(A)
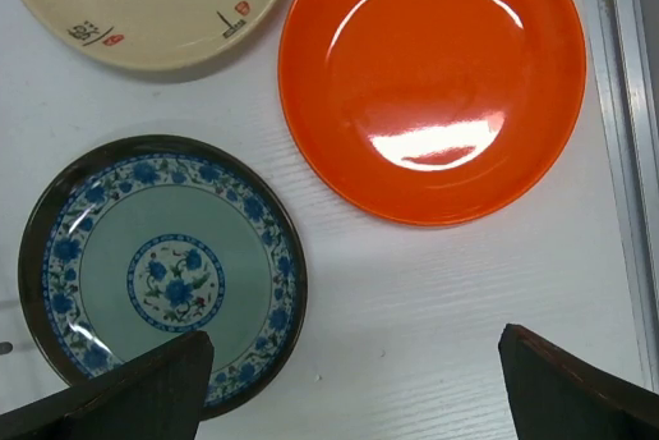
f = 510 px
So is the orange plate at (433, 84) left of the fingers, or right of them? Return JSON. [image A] {"result": "right"}
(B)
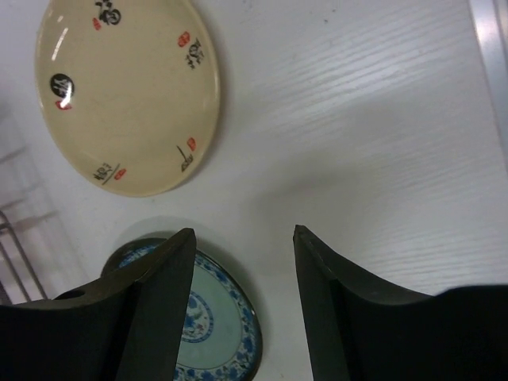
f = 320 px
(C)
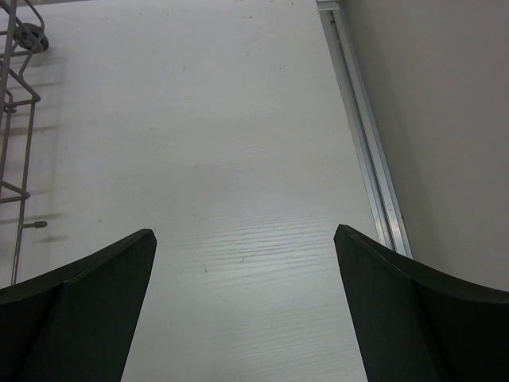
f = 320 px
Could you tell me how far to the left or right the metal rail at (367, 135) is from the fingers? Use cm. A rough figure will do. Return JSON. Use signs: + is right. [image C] {"right_cm": 14}
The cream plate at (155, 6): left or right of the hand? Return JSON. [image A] {"result": "left"}
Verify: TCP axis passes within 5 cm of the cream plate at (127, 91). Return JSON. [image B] {"result": false}
